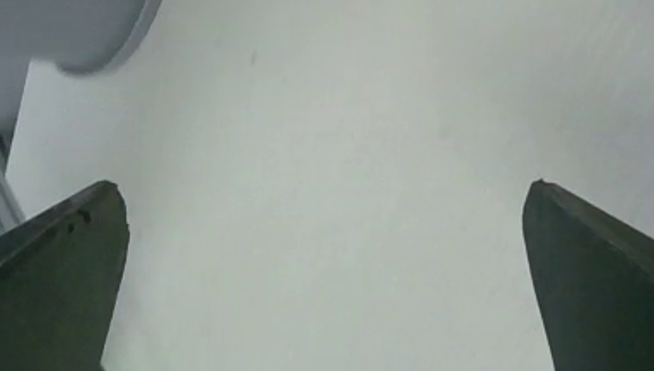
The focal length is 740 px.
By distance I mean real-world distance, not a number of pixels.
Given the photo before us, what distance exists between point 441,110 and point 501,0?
51mm

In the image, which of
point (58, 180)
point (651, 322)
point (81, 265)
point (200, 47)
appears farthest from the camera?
point (58, 180)

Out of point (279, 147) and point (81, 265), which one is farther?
point (279, 147)

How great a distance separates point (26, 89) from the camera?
63.5 cm

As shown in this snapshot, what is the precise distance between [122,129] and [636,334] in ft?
1.481

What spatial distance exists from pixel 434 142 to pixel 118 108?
0.282m

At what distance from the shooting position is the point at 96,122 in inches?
21.11

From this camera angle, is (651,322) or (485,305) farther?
(485,305)

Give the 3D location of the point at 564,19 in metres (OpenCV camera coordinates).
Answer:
(0.084, -0.059, 0.256)

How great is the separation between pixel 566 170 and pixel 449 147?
52 millimetres

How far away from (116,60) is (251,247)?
18.5cm

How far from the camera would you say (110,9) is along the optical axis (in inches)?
18.09

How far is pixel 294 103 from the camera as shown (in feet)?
1.209

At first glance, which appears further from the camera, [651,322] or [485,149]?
[485,149]

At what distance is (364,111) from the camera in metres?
0.332

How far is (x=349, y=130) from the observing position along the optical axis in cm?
33.9

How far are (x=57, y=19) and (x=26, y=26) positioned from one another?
0.064 ft

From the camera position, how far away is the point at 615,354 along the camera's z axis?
0.106 m

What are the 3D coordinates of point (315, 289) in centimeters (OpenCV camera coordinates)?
(-0.7, 5.0, 36.4)

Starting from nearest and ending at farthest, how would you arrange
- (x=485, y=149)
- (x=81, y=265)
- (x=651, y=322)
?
(x=651, y=322) < (x=81, y=265) < (x=485, y=149)

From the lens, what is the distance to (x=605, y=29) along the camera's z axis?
24.5 cm

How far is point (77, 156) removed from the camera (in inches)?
22.13

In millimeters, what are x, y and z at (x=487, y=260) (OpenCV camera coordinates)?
(62, 28, 288)
